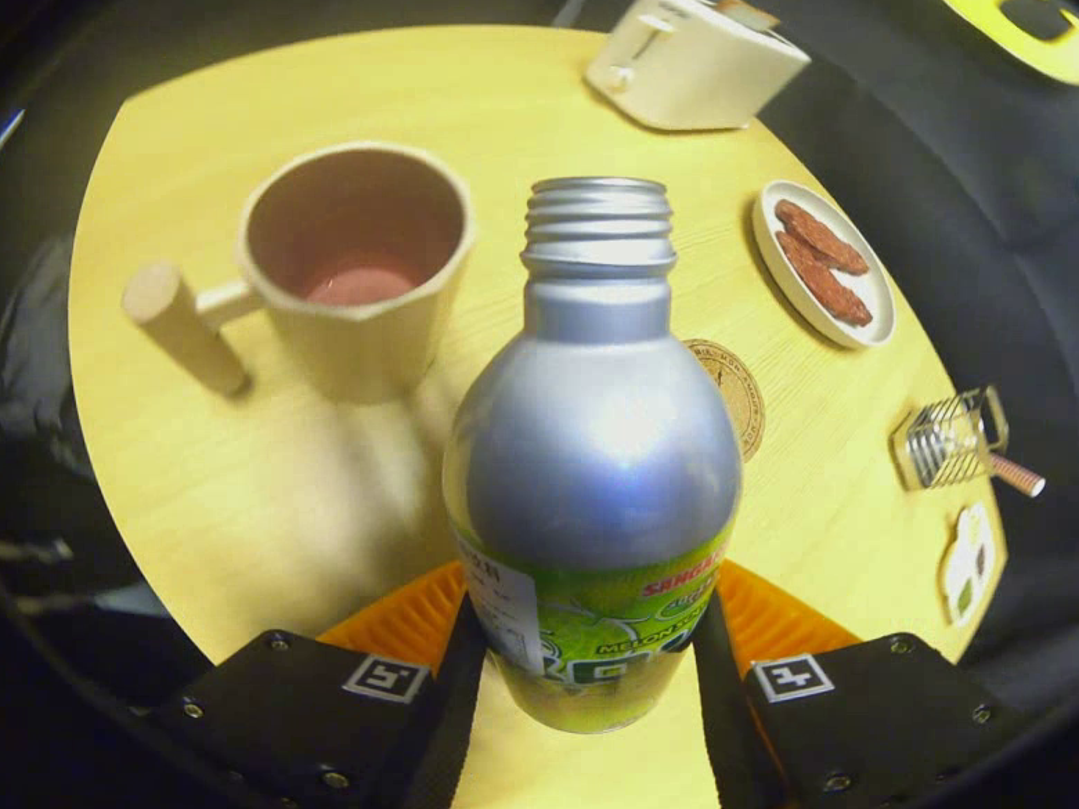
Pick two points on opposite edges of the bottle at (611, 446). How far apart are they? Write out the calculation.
Physical span: about 5.9 cm
Endpoints: (445, 488), (730, 417)
Apparent span = sqrt((730 - 445)^2 + (488 - 417)^2) = 294 px
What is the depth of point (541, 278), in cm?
8.0
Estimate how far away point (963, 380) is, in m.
0.488
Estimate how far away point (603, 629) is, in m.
0.083
